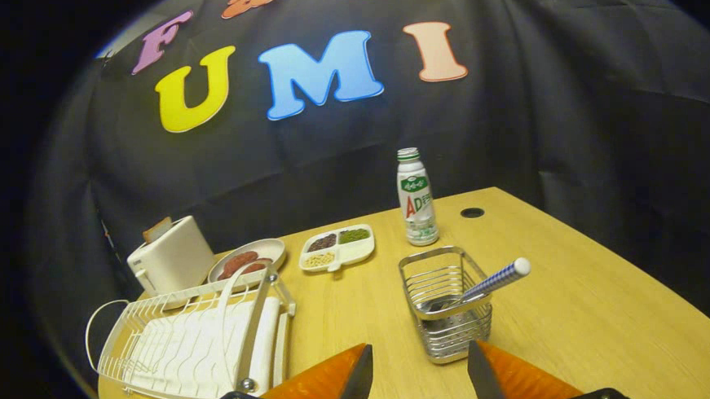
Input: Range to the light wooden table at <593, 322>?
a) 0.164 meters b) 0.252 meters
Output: a)
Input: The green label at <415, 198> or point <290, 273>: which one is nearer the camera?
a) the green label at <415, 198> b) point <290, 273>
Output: a)
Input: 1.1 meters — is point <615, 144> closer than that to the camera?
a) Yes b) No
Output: a)
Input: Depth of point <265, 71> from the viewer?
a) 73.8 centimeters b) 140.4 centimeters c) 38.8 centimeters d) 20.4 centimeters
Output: a)
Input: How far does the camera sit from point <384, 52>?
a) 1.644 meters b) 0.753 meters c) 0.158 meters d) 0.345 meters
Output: b)
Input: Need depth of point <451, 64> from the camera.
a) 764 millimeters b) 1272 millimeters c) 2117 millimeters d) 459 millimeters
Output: a)
